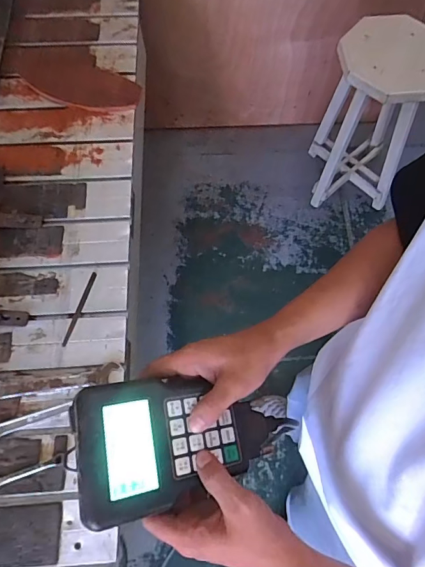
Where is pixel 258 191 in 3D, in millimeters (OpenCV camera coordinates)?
(197, -390, 1747)

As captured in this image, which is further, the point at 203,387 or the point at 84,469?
the point at 203,387

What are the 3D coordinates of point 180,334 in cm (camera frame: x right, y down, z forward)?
(-11.4, 18.6, 153.6)

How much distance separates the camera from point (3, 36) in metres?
1.000

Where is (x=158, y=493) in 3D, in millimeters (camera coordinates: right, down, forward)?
(-43, 171, 347)

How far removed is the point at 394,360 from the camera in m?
0.331

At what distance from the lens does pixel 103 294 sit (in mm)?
813

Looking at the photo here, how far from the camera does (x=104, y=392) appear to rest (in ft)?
1.180

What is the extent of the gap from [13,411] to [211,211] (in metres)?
1.150

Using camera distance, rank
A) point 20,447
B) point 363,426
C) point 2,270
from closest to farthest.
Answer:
point 363,426 < point 20,447 < point 2,270

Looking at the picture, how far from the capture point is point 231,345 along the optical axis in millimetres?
391

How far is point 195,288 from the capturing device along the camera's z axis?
5.243 feet

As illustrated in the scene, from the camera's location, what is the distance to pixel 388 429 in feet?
1.128

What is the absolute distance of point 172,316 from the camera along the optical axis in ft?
5.096

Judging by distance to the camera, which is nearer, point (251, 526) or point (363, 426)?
point (251, 526)

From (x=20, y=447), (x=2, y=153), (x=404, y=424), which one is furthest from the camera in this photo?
(x=2, y=153)

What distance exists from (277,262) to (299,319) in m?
1.233

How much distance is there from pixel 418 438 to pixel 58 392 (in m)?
0.607

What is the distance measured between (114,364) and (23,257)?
0.951 feet

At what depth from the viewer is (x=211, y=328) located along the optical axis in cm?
155.8

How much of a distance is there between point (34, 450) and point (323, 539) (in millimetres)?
514

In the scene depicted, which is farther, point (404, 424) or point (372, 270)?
point (372, 270)

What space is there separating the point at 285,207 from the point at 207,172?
0.367 m
